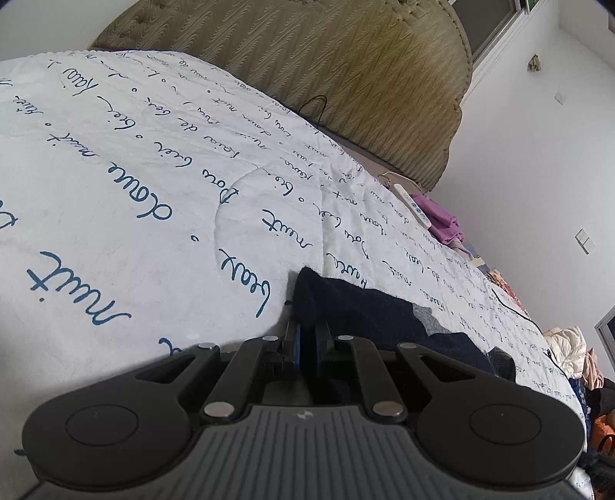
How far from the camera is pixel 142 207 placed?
126mm

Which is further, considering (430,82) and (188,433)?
(430,82)

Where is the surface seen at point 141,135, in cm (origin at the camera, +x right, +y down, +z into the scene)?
(-11.4, -8.5, 16.7)

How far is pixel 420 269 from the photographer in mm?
344

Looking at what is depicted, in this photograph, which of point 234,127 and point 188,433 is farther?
point 234,127

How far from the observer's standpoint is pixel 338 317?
0.16 metres

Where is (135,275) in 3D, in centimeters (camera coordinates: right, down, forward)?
(-6.6, 0.8, 10.0)

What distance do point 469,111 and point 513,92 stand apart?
617mm

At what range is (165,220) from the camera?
0.13 m

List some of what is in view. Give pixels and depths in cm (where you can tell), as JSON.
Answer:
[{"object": "cream jacket", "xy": [569, 346]}, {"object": "olive padded headboard", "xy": [308, 58], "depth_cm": 67.7}, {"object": "white quilt", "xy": [115, 192], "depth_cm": 11.8}, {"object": "white remote", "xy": [413, 206]}, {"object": "dark navy garment", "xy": [369, 315], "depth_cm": 18.1}]

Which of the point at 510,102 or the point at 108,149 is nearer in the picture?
the point at 108,149

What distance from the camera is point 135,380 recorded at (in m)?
0.06

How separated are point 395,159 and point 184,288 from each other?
144.4 cm

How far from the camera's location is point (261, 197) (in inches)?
8.41

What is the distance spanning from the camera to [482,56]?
1077 millimetres

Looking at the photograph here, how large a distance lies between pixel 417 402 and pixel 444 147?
1873 millimetres

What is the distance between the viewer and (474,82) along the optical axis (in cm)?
121.2

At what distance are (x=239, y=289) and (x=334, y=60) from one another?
2.798 ft
